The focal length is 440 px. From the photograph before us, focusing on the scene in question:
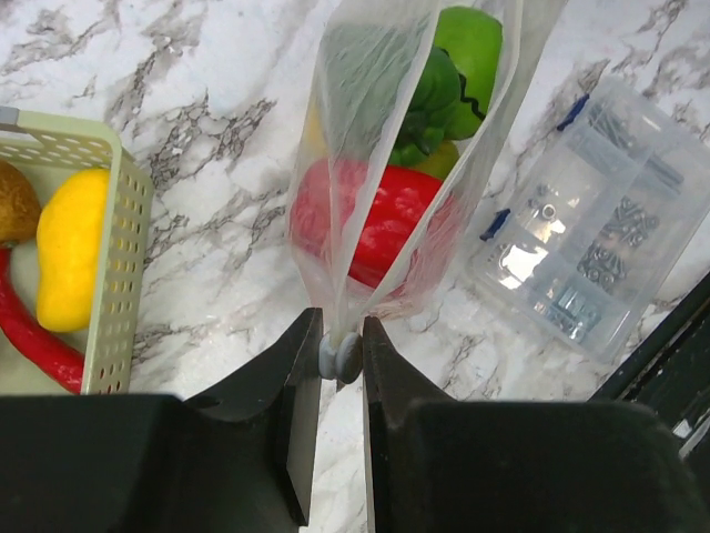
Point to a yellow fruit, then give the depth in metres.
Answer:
(70, 245), 0.291 metres

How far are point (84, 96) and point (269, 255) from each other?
20.0 cm

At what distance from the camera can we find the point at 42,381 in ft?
1.10

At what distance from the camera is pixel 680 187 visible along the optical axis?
1.282 ft

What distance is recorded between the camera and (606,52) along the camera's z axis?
398 millimetres

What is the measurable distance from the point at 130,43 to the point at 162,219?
150 mm

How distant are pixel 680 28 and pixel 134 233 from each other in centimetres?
52.0

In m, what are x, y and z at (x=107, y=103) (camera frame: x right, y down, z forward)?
(-0.207, -0.138, 0.354)

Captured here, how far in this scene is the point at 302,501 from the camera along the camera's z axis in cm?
9.5

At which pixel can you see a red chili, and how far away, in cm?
[24, 334], 31.2 cm

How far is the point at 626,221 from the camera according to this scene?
38.5 cm

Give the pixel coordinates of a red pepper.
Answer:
(377,222)

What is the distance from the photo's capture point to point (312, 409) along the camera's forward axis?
113 millimetres

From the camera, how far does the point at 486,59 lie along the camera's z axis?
0.26m

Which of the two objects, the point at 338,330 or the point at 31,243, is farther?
the point at 31,243

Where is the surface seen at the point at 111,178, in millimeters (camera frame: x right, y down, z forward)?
(-156, -59, 272)

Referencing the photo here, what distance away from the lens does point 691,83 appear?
15.94 inches

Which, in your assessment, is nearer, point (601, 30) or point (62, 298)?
point (62, 298)

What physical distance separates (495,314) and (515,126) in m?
0.17

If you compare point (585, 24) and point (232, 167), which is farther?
point (585, 24)
